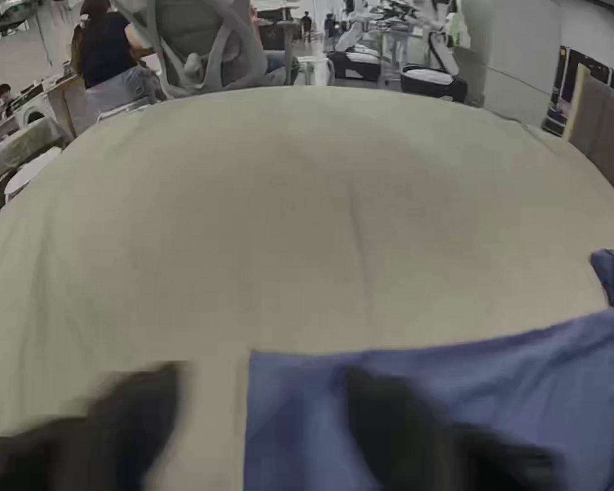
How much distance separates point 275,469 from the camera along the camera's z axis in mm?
113

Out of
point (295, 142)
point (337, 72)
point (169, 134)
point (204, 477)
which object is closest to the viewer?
point (204, 477)

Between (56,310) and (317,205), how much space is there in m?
0.311

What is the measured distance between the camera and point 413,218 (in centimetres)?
27.5

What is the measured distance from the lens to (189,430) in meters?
0.125

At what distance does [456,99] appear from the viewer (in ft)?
6.998

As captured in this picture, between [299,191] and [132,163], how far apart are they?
32.6cm

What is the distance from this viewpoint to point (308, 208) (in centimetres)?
28.1

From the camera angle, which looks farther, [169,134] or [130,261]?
[169,134]

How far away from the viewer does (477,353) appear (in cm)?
16.2

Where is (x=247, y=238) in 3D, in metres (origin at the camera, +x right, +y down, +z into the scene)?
(-0.057, -0.007, 0.247)

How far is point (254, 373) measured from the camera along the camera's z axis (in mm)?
157

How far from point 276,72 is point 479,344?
126.0 cm

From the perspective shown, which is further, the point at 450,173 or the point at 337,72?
the point at 337,72

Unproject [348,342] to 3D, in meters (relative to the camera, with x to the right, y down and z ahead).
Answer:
(0.032, 0.070, 0.177)

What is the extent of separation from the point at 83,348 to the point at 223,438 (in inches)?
5.80

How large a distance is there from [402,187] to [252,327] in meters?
0.252

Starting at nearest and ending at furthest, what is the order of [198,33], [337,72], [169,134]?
[169,134] < [198,33] < [337,72]

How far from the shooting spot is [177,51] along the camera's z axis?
687mm

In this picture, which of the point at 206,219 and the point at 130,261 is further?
the point at 206,219

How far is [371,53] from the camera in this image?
285.6cm

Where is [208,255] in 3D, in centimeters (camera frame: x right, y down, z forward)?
(-9.3, 0.9, 23.1)

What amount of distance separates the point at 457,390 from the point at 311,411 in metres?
0.103
